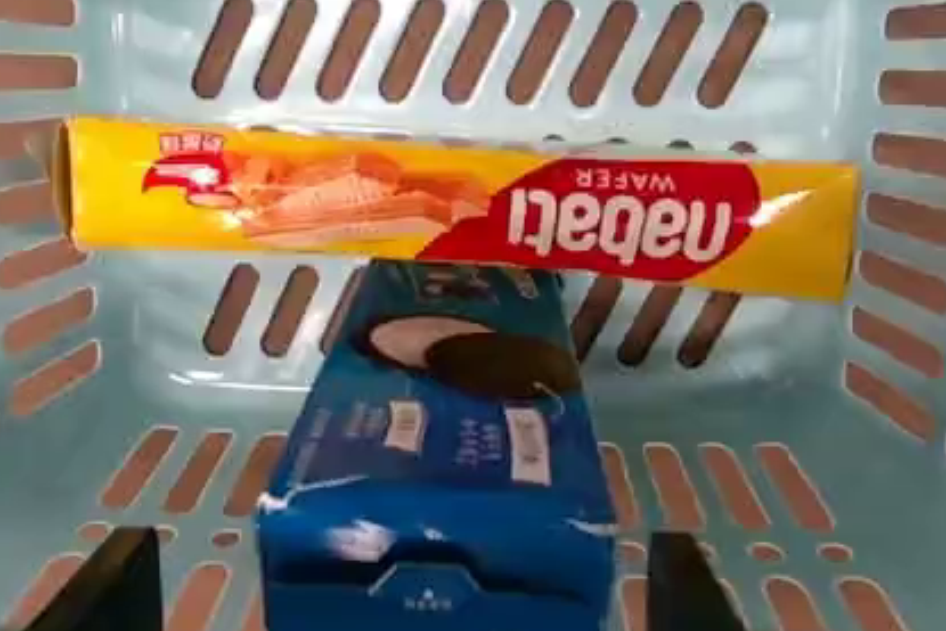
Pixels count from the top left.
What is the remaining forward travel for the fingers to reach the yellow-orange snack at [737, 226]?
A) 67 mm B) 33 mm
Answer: A
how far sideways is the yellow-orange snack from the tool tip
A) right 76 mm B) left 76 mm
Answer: A
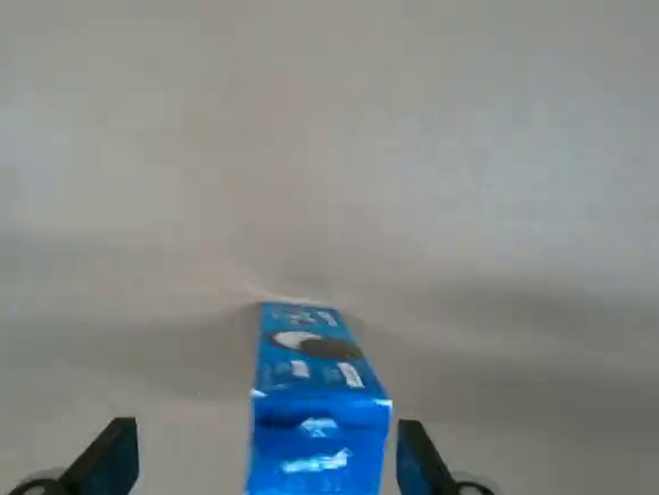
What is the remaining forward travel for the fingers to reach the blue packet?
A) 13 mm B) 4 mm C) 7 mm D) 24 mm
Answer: D
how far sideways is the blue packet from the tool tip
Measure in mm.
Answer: Right 19 mm.
